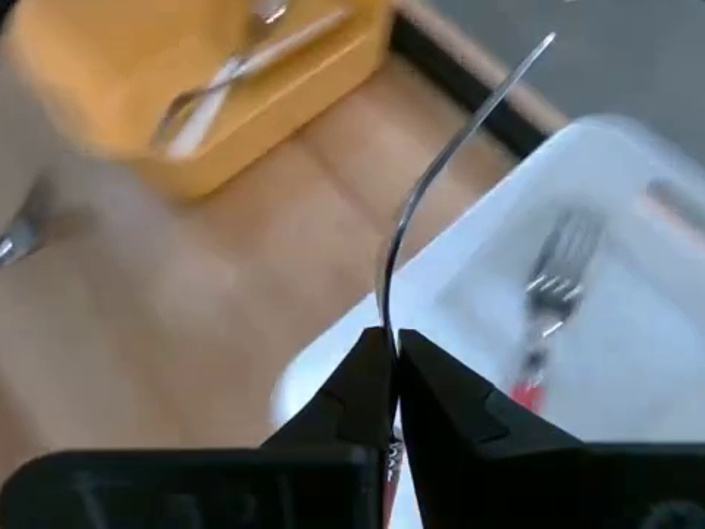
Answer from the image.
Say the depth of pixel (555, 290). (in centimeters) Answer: Approximately 24.6 cm.
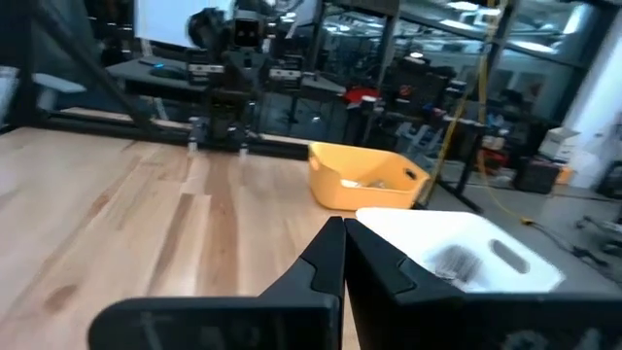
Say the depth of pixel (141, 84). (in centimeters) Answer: Approximately 98.1 cm.
